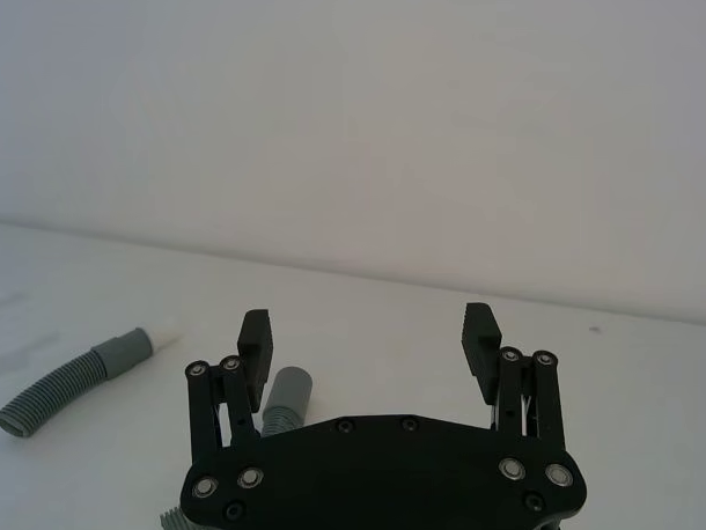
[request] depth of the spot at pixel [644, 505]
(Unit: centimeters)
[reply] 28.7 cm
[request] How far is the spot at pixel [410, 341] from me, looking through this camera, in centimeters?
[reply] 40.8 cm
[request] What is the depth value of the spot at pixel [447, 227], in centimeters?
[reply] 47.4 cm
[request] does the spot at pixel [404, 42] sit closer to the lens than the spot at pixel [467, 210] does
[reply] Yes
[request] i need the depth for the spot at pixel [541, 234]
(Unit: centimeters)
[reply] 45.8 cm
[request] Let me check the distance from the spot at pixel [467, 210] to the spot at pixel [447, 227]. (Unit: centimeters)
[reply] 2.7 cm
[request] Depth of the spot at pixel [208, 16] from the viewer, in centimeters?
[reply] 43.3 cm
